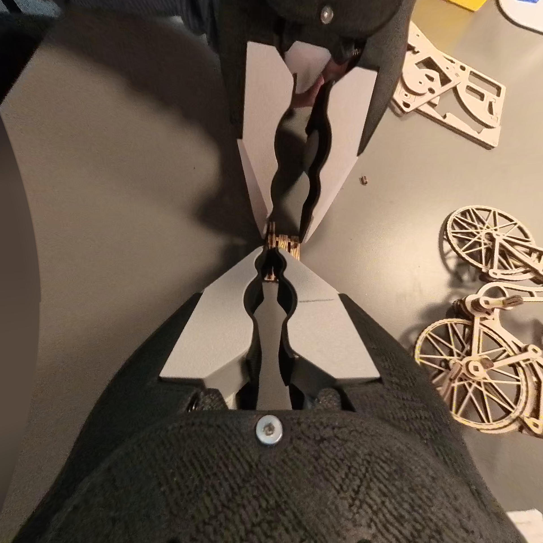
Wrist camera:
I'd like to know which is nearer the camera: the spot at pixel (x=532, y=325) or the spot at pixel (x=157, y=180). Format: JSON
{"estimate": "spot at pixel (x=157, y=180)"}
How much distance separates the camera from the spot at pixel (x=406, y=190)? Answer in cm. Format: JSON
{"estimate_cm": 20.0}
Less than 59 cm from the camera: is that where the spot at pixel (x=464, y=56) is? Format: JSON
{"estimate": true}
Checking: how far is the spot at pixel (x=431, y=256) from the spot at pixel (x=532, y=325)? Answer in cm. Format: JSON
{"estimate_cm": 10.2}
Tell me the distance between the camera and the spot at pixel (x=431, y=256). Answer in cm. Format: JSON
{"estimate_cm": 19.0}
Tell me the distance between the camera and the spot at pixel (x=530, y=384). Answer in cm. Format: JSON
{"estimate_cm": 14.5}
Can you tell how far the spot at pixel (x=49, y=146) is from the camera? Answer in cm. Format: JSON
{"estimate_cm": 15.7}
